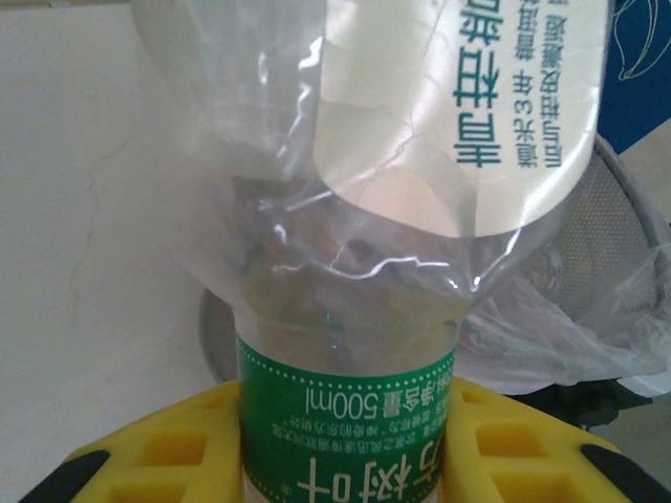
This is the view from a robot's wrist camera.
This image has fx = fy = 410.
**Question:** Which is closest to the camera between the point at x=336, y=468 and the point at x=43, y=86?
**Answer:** point at x=336, y=468

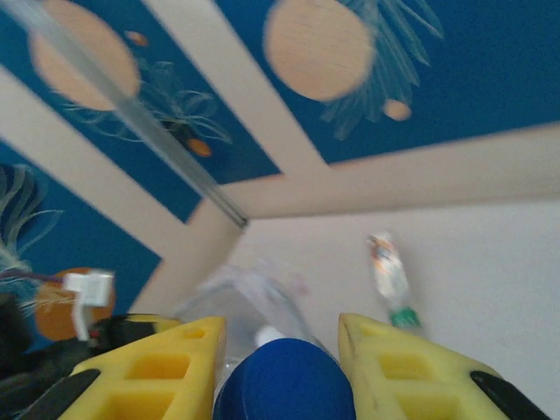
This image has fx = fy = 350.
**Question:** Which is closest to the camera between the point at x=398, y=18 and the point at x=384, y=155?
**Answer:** point at x=398, y=18

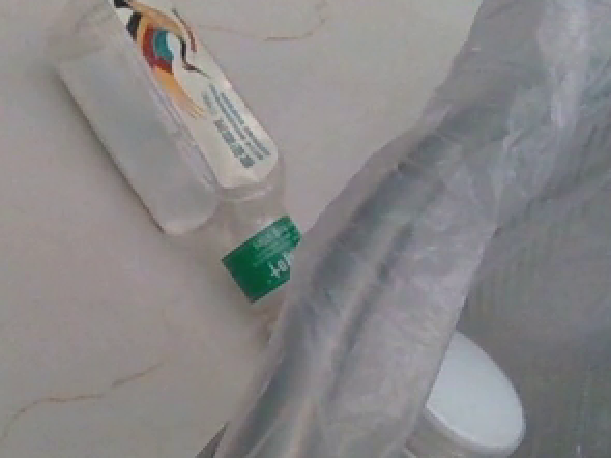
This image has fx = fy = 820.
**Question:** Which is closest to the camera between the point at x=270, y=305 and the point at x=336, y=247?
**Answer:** point at x=336, y=247

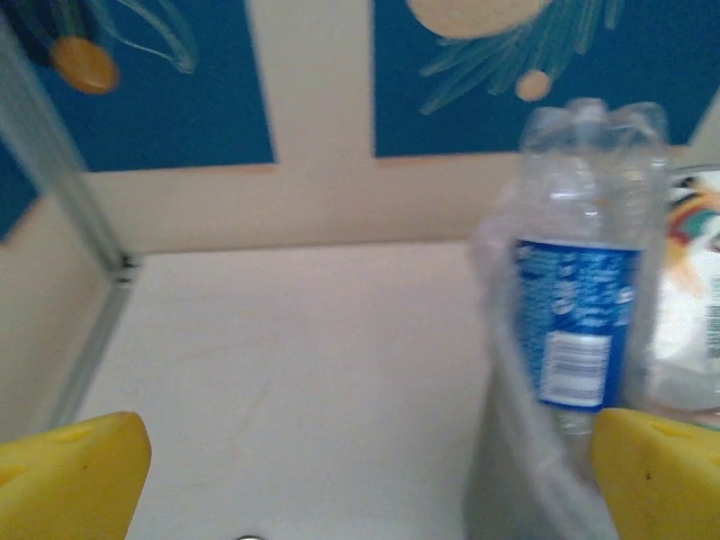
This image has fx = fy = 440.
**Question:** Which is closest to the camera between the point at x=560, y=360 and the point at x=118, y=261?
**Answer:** point at x=560, y=360

